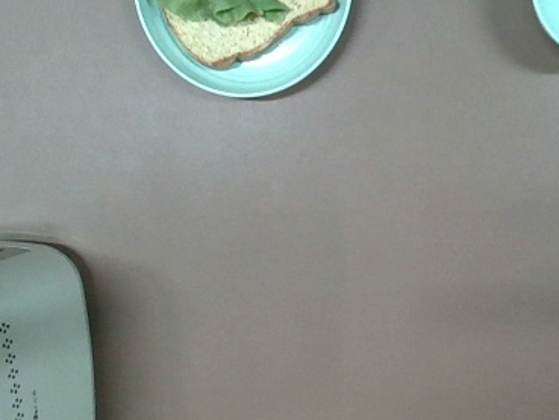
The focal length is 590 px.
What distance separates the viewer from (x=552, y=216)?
1.777 feet

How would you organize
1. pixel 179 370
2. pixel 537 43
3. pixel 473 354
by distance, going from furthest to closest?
pixel 179 370, pixel 473 354, pixel 537 43

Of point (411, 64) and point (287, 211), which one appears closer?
point (411, 64)

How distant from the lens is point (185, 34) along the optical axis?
56.8 cm

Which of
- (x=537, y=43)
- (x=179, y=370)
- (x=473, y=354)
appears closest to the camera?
(x=537, y=43)

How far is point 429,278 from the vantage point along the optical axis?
570mm

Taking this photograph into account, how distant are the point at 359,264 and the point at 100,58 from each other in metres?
0.321

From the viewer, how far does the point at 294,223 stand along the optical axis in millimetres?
589

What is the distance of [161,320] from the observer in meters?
0.627

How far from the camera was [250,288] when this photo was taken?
60.5 centimetres

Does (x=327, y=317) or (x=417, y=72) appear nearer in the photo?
(x=417, y=72)

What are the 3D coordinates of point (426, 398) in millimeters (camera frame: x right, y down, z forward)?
(153, 195, 583)

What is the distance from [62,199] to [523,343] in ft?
1.610

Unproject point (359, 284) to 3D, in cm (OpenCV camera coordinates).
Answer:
(8.1, 7.5, 58.3)

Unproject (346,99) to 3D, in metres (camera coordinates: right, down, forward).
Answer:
(0.064, -0.104, 0.567)

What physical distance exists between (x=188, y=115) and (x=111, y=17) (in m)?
0.115

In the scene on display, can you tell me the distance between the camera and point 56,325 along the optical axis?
1.853 feet

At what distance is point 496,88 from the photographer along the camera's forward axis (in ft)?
1.772

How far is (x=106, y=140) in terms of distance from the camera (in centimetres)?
61.6

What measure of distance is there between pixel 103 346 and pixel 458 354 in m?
0.376

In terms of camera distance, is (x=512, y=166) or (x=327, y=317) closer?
(x=512, y=166)

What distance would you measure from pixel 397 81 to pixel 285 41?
4.32 inches

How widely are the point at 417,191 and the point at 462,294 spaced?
4.44 inches
